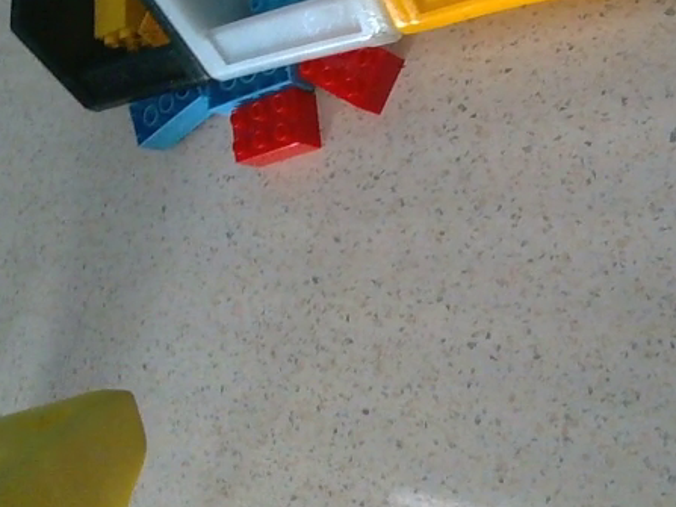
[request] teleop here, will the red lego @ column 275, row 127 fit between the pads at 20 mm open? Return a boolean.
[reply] False
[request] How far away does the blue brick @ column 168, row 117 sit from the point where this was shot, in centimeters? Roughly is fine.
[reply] 36
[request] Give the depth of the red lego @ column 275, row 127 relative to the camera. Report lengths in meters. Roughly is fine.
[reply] 0.32
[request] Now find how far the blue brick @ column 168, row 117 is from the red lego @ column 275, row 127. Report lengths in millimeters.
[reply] 92
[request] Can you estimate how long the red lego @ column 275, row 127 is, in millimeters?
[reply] 50
